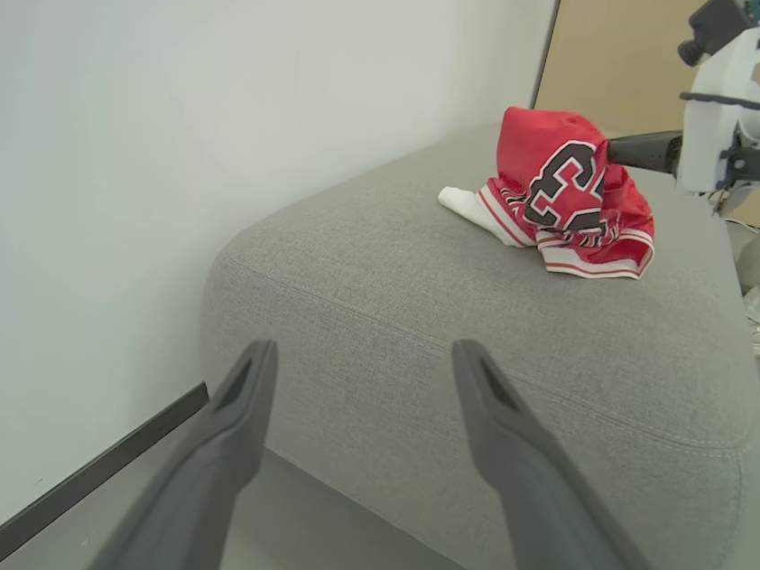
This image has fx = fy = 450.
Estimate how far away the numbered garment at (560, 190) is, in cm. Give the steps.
Actual span ≈ 16.3 cm
Opposite edges: (496, 151), (654, 248)
Span in the image = √((654 - 496)² + (248 - 151)²) = 185 px
Distance from the camera = focal length · actual span / span in the image = 450 · 16.3 / 185 = 39.6 cm
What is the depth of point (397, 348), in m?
0.366
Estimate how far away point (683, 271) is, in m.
0.430
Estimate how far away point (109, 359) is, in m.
0.525
